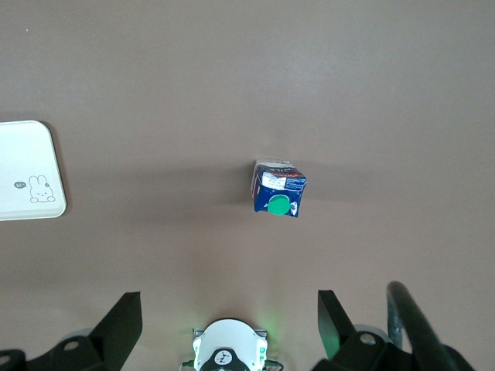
Query: From this photo, how wide is the green cap? Give it in cm. Leave out the unit.
Result: 3
Query: What is the depth value of the small dark-blue milk carton? Give it in cm. Leave out the unit.
Result: 45
